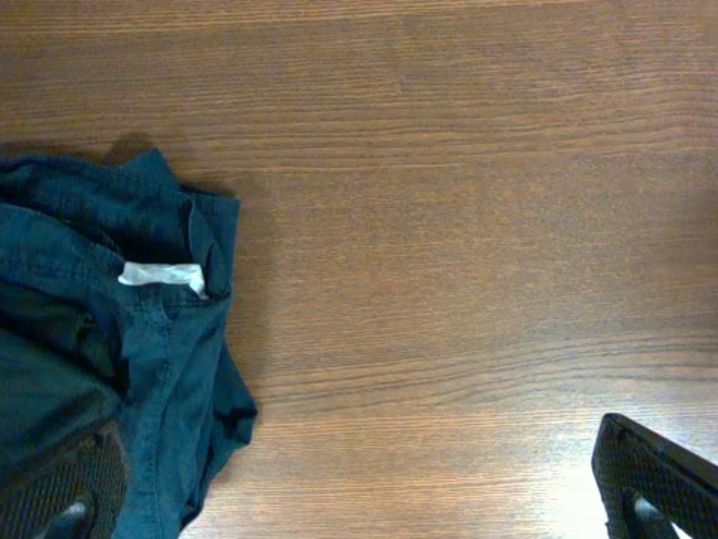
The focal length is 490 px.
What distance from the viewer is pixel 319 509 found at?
1.172 feet

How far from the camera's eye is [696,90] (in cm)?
32.9

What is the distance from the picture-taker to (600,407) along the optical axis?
347mm

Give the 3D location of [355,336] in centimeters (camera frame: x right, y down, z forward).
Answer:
(-0.3, 4.7, 34.7)

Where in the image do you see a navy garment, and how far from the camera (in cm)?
[35,330], 30.6 cm

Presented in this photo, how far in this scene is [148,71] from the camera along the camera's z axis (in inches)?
13.31

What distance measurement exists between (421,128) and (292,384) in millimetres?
203

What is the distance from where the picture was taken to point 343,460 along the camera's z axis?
354 millimetres

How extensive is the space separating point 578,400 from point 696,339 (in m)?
0.095

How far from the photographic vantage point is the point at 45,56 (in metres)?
0.339

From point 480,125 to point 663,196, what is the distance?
13.8 cm

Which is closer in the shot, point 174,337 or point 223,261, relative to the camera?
point 174,337

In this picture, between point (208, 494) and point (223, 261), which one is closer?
point (223, 261)

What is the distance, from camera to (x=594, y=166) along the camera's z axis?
1.098ft

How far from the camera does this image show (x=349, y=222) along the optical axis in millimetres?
342

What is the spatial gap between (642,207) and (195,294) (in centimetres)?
30.7

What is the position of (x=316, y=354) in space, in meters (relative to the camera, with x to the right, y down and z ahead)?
(-0.030, 0.061, 0.349)

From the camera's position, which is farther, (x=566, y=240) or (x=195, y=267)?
(x=566, y=240)
